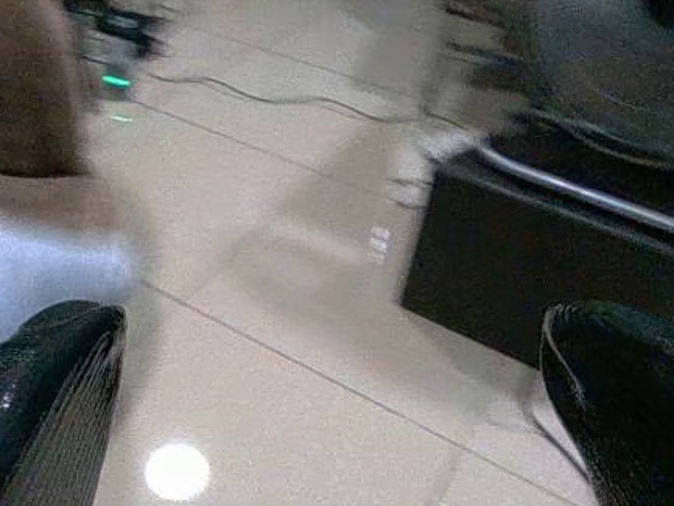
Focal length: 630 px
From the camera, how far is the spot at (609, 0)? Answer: 82.2 cm
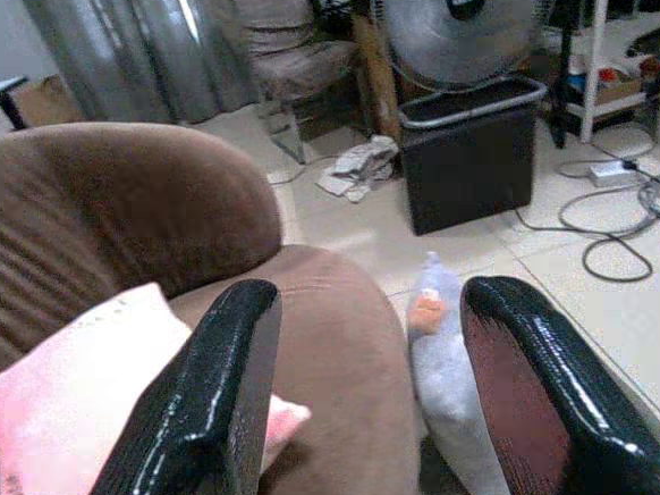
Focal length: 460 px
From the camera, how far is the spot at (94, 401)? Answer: 47.1 cm
